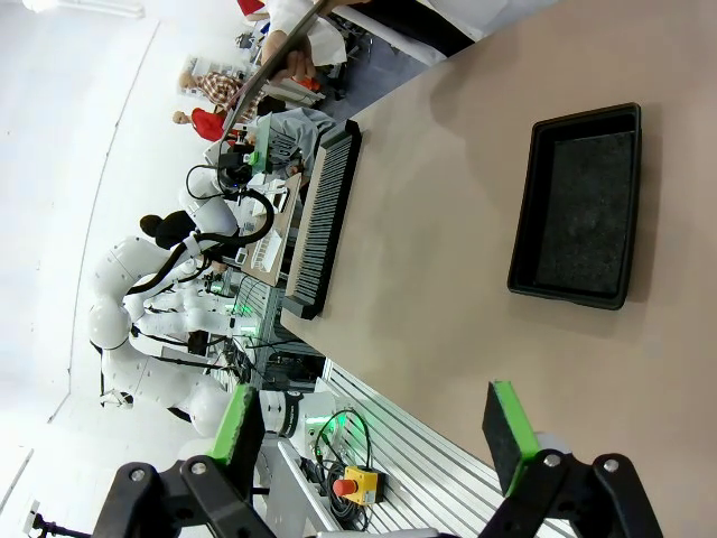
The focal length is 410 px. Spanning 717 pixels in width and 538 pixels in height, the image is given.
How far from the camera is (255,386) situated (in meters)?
2.059

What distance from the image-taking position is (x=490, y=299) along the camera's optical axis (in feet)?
1.511

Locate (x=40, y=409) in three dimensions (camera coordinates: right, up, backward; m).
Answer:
(-4.075, -1.669, -3.755)

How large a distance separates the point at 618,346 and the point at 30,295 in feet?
19.727

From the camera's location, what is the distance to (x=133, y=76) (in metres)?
4.371

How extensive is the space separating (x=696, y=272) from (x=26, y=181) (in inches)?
236.77

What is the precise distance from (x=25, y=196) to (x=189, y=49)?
9.937 feet

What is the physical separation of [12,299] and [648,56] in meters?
6.185

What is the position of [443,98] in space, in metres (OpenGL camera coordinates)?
(0.140, 0.308, -0.633)

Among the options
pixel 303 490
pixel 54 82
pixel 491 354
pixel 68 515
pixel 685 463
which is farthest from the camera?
pixel 54 82

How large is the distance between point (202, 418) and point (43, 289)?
5066mm

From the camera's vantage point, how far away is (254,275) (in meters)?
2.331

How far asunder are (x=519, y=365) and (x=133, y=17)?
627.5 centimetres

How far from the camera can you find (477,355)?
45.9 cm

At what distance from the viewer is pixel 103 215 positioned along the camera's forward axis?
4.563 m

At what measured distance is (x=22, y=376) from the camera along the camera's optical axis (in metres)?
4.059

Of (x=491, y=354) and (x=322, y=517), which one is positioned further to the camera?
(x=322, y=517)

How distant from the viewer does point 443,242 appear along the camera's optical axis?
56.7cm

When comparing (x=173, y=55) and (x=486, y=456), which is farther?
(x=173, y=55)

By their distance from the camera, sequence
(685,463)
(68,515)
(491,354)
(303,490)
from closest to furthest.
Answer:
(685,463), (491,354), (303,490), (68,515)

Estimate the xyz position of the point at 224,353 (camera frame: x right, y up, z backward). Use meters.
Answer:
(-0.957, -0.527, -2.682)

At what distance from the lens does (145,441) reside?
157.75 inches
